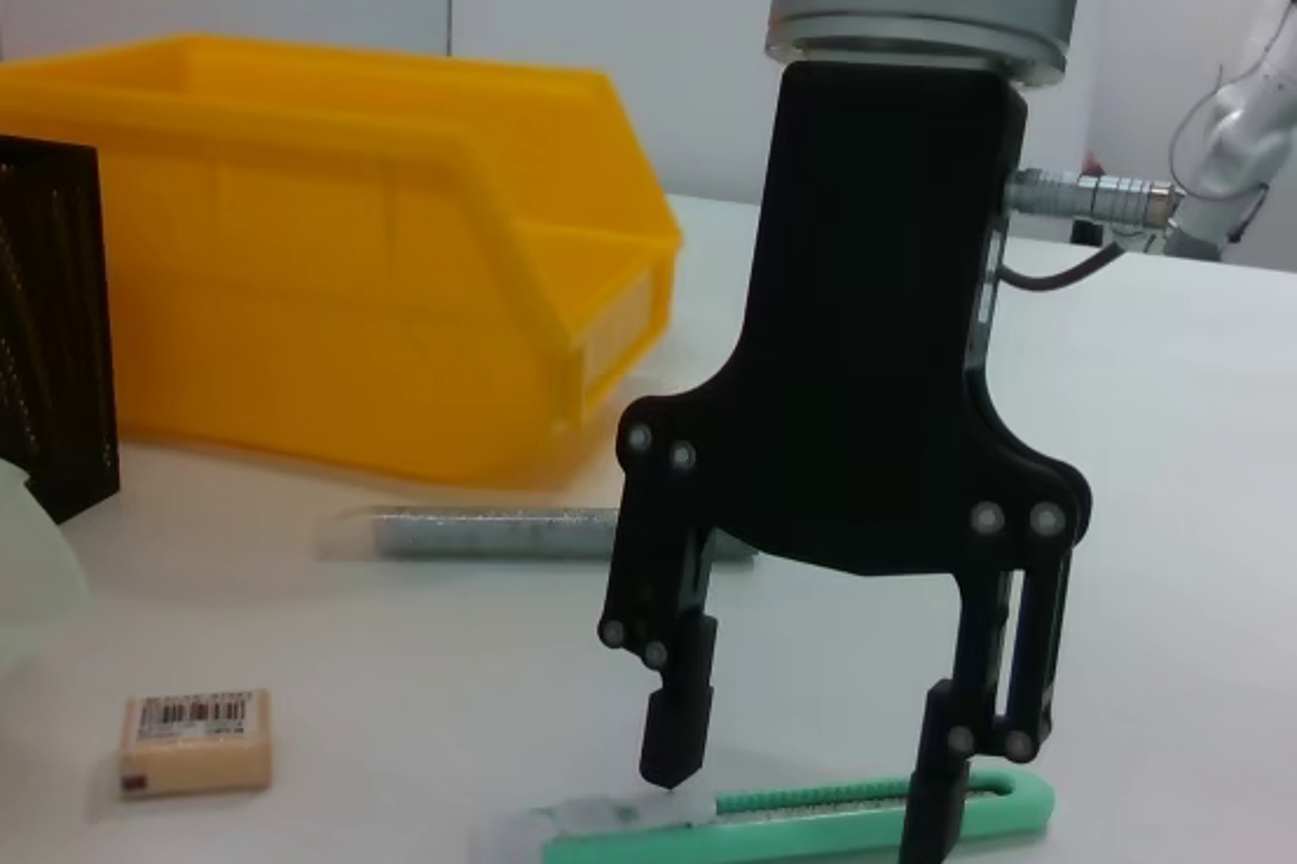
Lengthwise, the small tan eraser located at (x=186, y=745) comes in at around 0.031 m.
